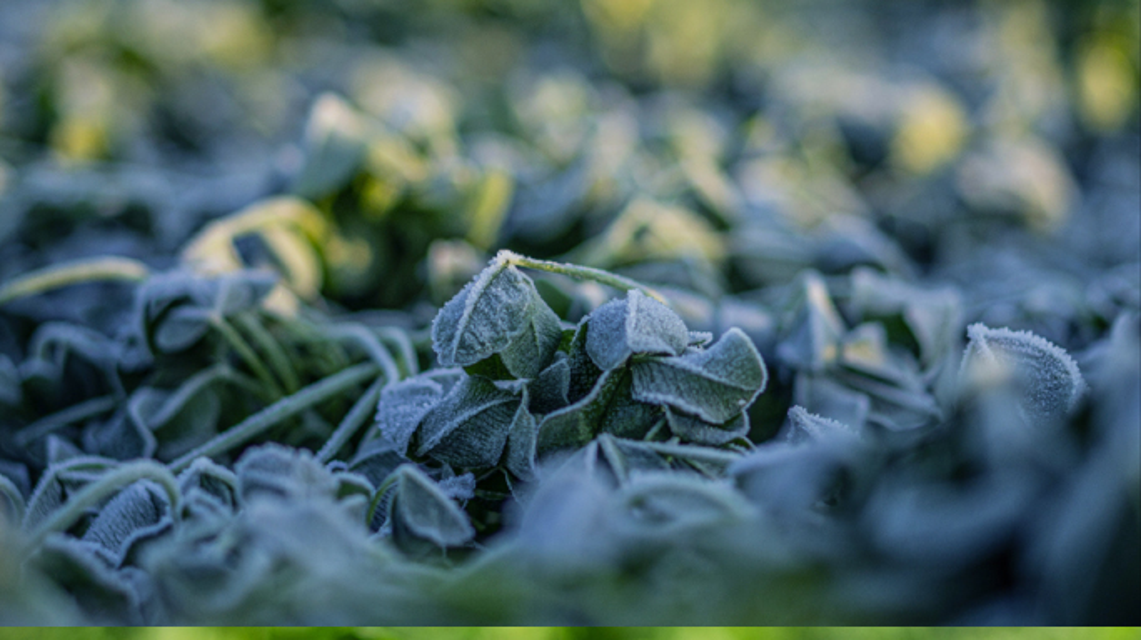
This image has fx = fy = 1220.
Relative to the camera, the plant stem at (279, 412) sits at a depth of 8.7 in.
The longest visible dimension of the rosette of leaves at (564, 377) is 2.3 in.
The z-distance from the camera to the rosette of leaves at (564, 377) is 7.4 in.
